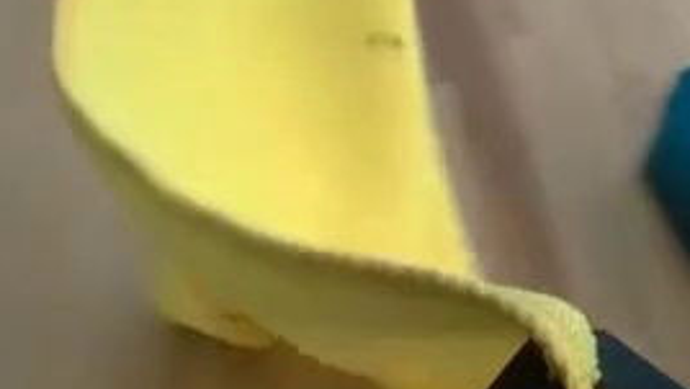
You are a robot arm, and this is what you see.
Prompt: The spot at pixel (x=73, y=202) — depth? I need it in meters. Answer in a sentence.
Response: It's 0.386 m away.

Prompt: For the log: distance between the spot at pixel (x=583, y=171) and the spot at pixel (x=475, y=248)? I need it in meters. Tell me briefly.
Response: About 0.090 m apart.

Prompt: Taking 0.7 m as the threshold, is the spot at pixel (x=626, y=191) beyond it from the camera? (Y/N)
Response: N

Prompt: Which has the lower depth value, the spot at pixel (x=583, y=171) or the spot at pixel (x=647, y=349)? Tell me briefly.
Response: The spot at pixel (x=647, y=349).

Prompt: Give me the direct distance from the spot at pixel (x=611, y=235) to the spot at pixel (x=626, y=191). I need it in meters. Tell me briefly.
Response: Somewhere around 0.035 m.

